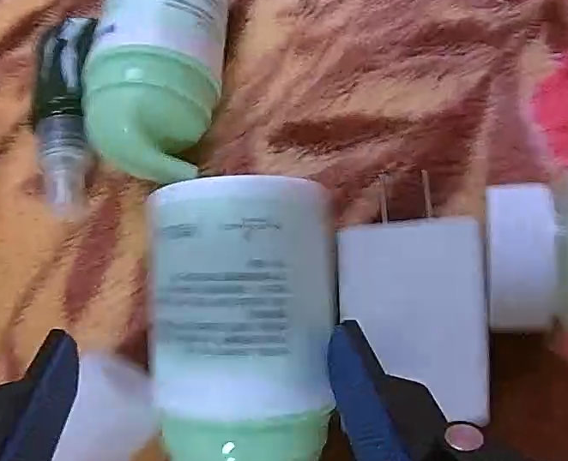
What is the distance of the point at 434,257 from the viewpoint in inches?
5.09

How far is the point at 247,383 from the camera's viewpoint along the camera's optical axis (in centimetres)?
11.4

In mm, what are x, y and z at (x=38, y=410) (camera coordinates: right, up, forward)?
(-43, -33, 84)

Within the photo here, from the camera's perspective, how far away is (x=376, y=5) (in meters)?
0.181

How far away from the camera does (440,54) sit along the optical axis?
0.165m

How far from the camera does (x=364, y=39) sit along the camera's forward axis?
177 mm

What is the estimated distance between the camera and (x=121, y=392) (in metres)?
0.145

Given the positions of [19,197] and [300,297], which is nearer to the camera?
[300,297]

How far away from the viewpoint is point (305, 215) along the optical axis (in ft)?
0.412

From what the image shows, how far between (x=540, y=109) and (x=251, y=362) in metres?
0.114

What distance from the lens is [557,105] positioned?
14.6 centimetres

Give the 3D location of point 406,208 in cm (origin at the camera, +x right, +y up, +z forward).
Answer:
(3.6, 0.6, 15.4)

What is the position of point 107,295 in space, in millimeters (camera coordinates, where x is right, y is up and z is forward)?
(-60, -23, 172)

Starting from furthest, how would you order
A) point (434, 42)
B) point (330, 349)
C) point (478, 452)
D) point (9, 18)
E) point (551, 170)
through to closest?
point (9, 18), point (434, 42), point (551, 170), point (330, 349), point (478, 452)

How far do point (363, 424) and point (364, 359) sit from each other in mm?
14

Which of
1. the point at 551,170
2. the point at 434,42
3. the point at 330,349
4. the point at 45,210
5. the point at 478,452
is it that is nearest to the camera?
the point at 478,452

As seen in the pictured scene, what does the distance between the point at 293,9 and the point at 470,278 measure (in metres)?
0.124

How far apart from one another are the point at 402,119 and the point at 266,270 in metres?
0.075

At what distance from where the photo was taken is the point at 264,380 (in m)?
0.115

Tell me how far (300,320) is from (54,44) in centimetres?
15.8

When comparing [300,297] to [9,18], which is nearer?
[300,297]

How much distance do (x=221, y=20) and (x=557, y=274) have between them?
13.6 centimetres

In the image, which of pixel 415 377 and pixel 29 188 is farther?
pixel 29 188
